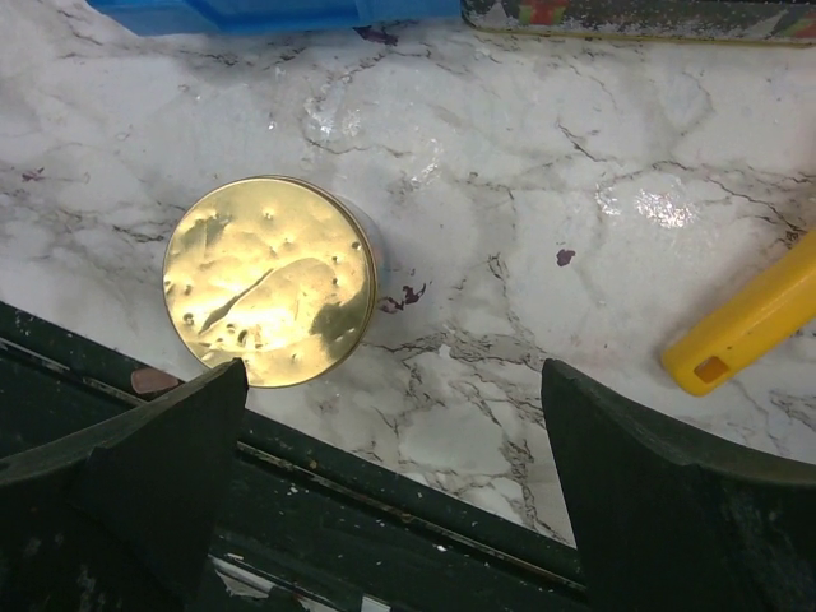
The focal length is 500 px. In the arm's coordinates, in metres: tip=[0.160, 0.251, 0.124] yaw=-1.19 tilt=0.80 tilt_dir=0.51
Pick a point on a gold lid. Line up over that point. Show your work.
Gold lid: pixel (270, 273)
Spot straight below the gripper: (430, 330)
Offset right in the image ≈ -0.053 m
Offset up in the image ≈ 0.031 m
Image right, in the arm's axes = (cos(yaw), sin(yaw)) = (cos(-1.19), sin(-1.19)) = (0.372, -0.928)
Image up, in the arm's axes = (-sin(yaw), cos(yaw)) = (0.928, 0.372)
Move = offset right · image right + offset up · image up = -0.053 · (0.372, -0.928) + 0.031 · (0.928, 0.372) = (0.009, 0.061) m
New position = tip + move = (0.160, 0.251) + (0.009, 0.061) = (0.169, 0.312) m
Length of the move = √(0.009² + 0.061²) = 0.062 m
Already lined up (within 0.02 m)? 0.062 ≥ 0.02, so no
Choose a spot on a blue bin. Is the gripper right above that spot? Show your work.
Blue bin: pixel (222, 19)
Spot straight below the gripper: (430, 330)
Offset right in the image ≈ -0.086 m
Offset up in the image ≈ 0.144 m
Image right, in the arm's axes = (cos(yaw), sin(yaw)) = (cos(-1.19), sin(-1.19)) = (0.372, -0.928)
Image up, in the arm's axes = (-sin(yaw), cos(yaw)) = (0.928, 0.372)
Move = offset right · image right + offset up · image up = -0.086 · (0.372, -0.928) + 0.144 · (0.928, 0.372) = (0.102, 0.133) m
New position = tip + move = (0.160, 0.251) + (0.102, 0.133) = (0.262, 0.384) m
Length of the move = √(0.102² + 0.133²) = 0.168 m
Lined up (within 0.02 m)? 0.168 ≥ 0.02, so no
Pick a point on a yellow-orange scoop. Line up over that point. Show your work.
Yellow-orange scoop: pixel (774, 305)
Spot straight below the gripper: (430, 330)
Offset right in the image ≈ 0.148 m
Offset up in the image ≈ 0.014 m
Image right, in the arm's axes = (cos(yaw), sin(yaw)) = (cos(-1.19), sin(-1.19)) = (0.372, -0.928)
Image up, in the arm's axes = (-sin(yaw), cos(yaw)) = (0.928, 0.372)
Move = offset right · image right + offset up · image up = 0.148 · (0.372, -0.928) + 0.014 · (0.928, 0.372) = (0.068, -0.132) m
New position = tip + move = (0.160, 0.251) + (0.068, -0.132) = (0.228, 0.119) m
Length of the move = √(0.068² + (-0.132)²) = 0.148 m
Already lined up (within 0.02 m)? 0.148 ≥ 0.02, so no
